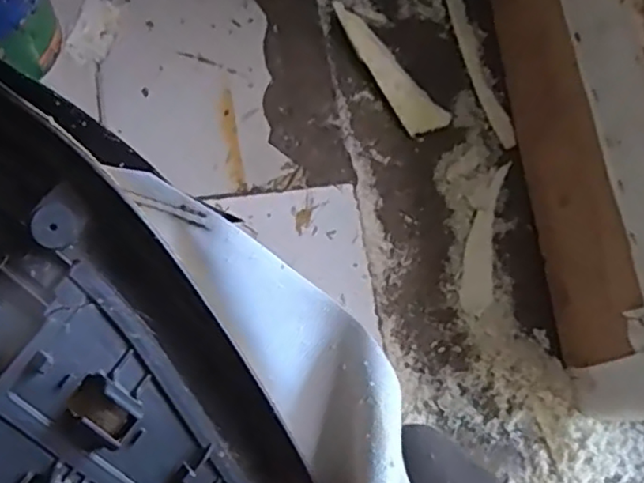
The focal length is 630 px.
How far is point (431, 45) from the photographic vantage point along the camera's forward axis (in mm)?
868

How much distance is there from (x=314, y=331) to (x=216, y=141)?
16.73 inches

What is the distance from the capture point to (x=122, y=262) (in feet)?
1.195

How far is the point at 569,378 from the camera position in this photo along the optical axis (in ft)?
2.478

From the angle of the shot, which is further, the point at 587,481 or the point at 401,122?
the point at 401,122

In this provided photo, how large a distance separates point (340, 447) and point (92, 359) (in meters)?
0.172

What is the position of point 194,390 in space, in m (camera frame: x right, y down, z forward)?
(-0.080, 0.094, 0.381)

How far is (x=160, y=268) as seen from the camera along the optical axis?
36.5 centimetres

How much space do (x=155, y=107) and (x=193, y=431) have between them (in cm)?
49.7

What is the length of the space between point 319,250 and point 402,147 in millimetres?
178

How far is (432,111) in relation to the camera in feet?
2.710

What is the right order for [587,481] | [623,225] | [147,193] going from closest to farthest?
1. [147,193]
2. [623,225]
3. [587,481]

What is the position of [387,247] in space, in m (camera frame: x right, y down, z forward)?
(0.072, 0.009, 0.775)

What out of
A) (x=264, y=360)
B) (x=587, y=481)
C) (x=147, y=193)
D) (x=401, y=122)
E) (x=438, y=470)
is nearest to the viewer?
(x=147, y=193)

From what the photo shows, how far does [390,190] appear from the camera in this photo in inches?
31.71

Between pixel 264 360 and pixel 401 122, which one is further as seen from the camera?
pixel 401 122

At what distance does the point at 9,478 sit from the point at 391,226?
0.552m

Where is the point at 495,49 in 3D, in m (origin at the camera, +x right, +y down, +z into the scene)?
(0.213, -0.244, 0.879)

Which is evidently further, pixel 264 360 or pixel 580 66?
pixel 580 66

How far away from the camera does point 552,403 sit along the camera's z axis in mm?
745

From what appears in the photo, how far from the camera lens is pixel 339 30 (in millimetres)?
855

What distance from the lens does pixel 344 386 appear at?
0.411 metres

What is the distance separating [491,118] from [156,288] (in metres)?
0.594
